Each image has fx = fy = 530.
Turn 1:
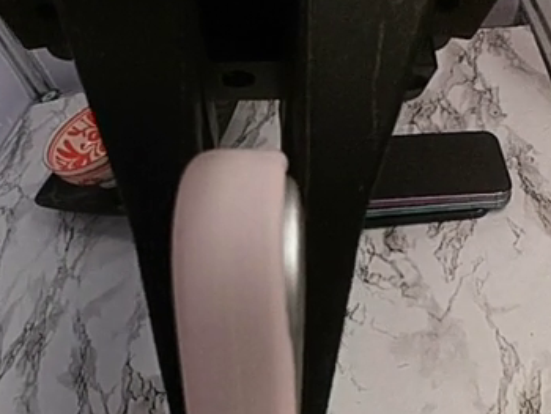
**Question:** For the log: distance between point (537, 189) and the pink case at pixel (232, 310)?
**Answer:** approximately 40.4 cm

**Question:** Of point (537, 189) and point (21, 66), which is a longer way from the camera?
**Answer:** point (21, 66)

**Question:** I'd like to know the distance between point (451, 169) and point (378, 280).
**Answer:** approximately 10.6 cm

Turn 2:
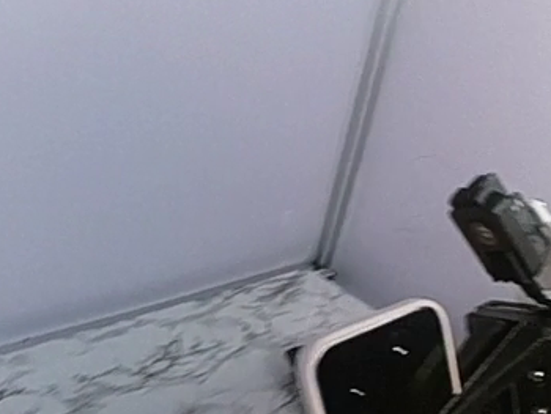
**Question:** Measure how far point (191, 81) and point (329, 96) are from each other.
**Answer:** approximately 27.0 cm

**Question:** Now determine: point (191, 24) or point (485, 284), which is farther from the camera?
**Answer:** point (485, 284)

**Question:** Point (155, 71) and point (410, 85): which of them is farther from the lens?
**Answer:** point (410, 85)

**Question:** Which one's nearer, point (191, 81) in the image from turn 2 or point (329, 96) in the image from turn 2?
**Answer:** point (191, 81) in the image from turn 2

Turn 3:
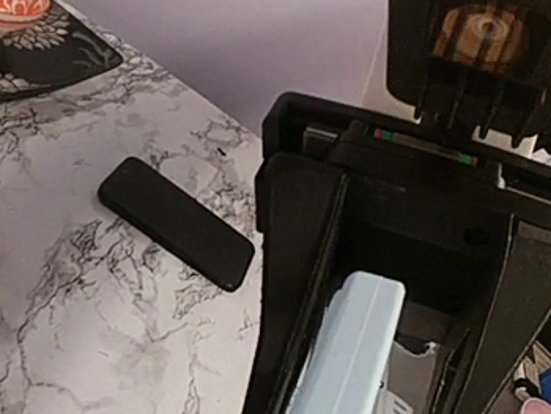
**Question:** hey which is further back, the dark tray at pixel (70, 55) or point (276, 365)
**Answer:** the dark tray at pixel (70, 55)

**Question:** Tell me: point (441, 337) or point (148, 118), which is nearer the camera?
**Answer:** point (441, 337)

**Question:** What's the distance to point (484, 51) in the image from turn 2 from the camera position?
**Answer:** approximately 73.3 cm

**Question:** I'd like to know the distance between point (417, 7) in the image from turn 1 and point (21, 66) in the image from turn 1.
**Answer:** approximately 84.7 cm

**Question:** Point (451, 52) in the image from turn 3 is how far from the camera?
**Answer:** approximately 10.4 cm

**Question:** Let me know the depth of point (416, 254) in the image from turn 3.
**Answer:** approximately 15.4 cm

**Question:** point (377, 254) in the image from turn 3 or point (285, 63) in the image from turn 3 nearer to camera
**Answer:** point (377, 254) in the image from turn 3

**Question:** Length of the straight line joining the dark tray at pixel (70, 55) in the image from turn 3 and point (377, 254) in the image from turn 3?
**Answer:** approximately 48.0 cm

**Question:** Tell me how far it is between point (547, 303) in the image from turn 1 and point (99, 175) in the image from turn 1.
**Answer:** approximately 39.5 cm

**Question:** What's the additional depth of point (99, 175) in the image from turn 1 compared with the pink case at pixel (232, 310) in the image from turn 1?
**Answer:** approximately 43.1 cm

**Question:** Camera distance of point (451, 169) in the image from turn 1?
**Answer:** approximately 39.9 cm

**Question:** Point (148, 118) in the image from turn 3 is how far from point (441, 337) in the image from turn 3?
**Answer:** approximately 45.1 cm

